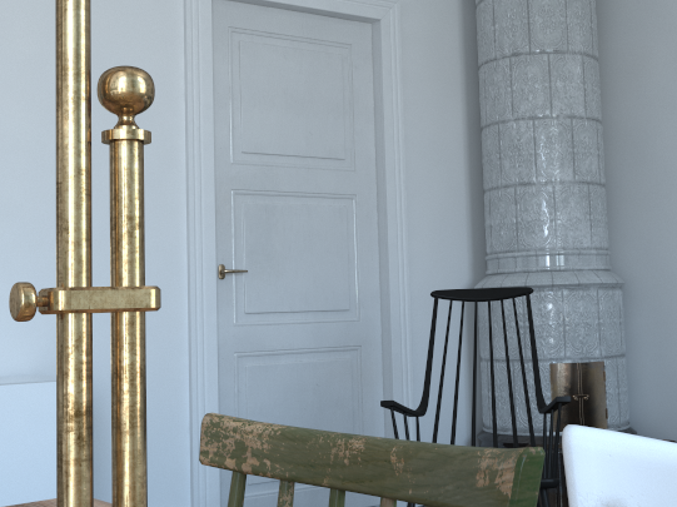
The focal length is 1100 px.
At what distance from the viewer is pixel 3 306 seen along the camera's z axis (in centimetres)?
427

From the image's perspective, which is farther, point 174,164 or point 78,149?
point 174,164

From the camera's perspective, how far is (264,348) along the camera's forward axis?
4.96 metres

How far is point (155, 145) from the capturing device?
4.66 m

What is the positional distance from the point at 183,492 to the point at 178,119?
1558 mm

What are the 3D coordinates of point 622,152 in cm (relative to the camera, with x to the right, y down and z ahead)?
(143, -51, 545)

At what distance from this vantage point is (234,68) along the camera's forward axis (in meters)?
4.96

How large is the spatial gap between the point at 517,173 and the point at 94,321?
2.07 meters

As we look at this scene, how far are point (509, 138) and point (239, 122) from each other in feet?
4.25

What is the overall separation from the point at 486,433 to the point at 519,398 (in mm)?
301

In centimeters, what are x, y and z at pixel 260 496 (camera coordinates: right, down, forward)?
(-34, 106, 490)

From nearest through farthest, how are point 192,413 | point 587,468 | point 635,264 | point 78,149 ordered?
point 78,149
point 587,468
point 192,413
point 635,264

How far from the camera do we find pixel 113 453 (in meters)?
0.36

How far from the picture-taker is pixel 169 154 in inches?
185

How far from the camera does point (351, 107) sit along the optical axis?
531 centimetres

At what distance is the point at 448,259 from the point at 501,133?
2.29 feet

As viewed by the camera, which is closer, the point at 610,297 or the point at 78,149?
the point at 78,149

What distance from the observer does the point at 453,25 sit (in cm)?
564

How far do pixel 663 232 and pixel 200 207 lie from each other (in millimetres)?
2212

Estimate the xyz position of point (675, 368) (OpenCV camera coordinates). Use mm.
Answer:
(1597, 546, 5185)

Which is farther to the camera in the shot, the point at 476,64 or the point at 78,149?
the point at 476,64

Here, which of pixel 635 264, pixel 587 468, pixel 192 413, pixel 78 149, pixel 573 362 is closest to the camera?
pixel 78 149

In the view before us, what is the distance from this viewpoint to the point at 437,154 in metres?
5.52
